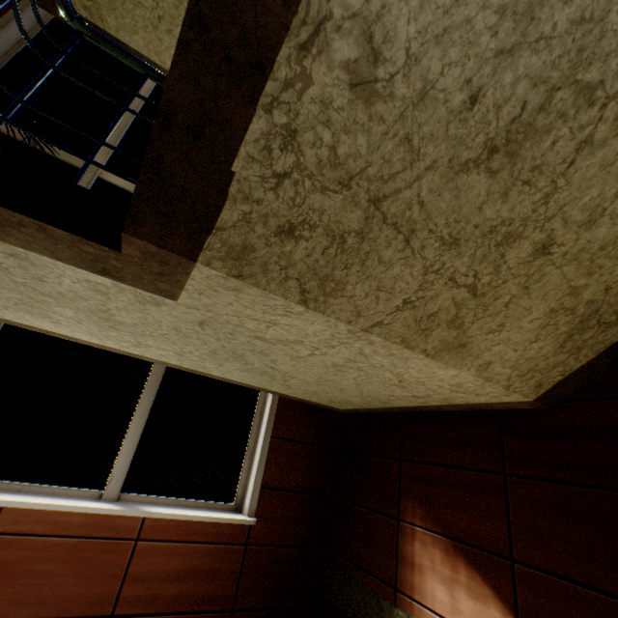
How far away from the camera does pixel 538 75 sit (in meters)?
0.93

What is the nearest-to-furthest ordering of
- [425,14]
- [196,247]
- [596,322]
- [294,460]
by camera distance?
[425,14] → [196,247] → [596,322] → [294,460]

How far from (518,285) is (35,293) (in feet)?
8.36

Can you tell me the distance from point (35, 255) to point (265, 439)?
108 inches

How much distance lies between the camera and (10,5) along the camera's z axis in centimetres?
339

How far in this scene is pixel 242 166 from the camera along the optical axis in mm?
975

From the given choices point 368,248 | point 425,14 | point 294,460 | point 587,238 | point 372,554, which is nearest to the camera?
point 425,14

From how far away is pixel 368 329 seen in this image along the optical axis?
1.46 metres

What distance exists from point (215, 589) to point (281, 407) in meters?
1.69

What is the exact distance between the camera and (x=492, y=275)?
1371 mm

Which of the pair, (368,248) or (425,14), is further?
(368,248)

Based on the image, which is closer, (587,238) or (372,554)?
(587,238)

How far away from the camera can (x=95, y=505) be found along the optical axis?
99.0 inches

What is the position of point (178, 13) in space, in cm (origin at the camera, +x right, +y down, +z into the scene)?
(-143, -323, 338)

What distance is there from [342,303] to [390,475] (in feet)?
8.20

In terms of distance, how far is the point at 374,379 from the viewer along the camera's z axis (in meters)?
2.22

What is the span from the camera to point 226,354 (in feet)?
7.57

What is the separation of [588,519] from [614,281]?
1385mm

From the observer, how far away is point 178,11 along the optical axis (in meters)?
3.36

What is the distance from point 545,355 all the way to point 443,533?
1.67m

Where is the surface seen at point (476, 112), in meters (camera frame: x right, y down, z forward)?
(0.53, -0.62, 0.97)

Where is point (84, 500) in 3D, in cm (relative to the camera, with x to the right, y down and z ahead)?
(-189, 161, 260)

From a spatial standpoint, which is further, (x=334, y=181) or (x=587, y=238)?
(x=587, y=238)
